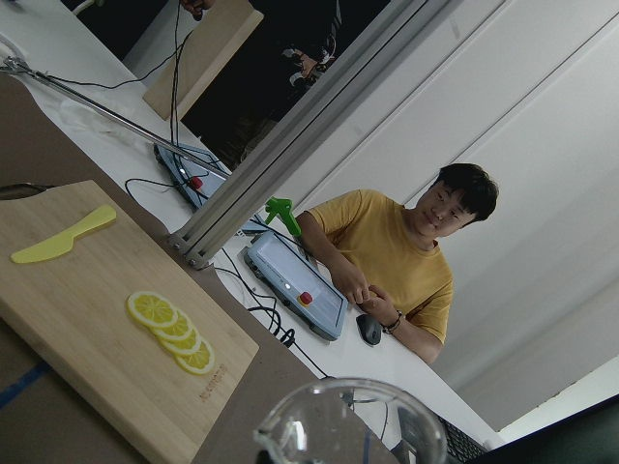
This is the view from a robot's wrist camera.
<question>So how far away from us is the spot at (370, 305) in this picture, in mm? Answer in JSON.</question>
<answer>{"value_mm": 1295}</answer>
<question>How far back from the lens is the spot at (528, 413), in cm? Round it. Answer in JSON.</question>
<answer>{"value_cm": 201}</answer>
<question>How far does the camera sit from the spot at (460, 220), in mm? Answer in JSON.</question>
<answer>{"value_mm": 1448}</answer>
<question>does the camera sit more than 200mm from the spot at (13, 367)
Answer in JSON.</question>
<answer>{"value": true}</answer>
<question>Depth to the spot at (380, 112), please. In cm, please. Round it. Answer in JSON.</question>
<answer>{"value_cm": 240}</answer>
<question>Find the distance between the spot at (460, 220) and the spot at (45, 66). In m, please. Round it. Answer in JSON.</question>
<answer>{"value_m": 1.21}</answer>
